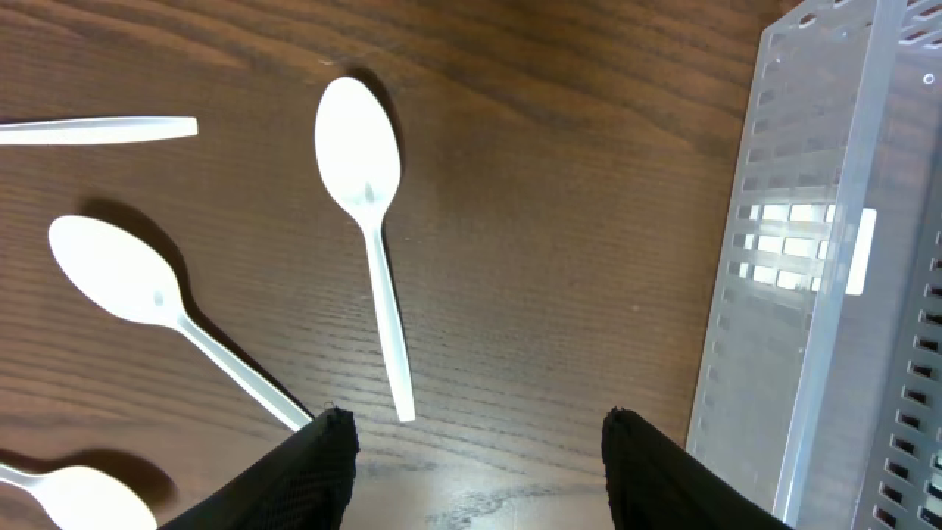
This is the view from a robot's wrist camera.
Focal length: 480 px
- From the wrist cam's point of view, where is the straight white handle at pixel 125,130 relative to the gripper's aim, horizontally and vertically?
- left by 6.5 inches, up by 1.2 inches
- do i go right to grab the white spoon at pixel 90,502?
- no
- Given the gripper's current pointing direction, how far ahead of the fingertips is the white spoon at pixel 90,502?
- ~3.6 inches
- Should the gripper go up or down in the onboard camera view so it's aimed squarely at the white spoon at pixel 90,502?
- down
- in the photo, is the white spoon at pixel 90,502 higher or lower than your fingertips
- lower
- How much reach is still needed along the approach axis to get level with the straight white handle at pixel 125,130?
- ~6.1 inches
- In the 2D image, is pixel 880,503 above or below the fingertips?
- below
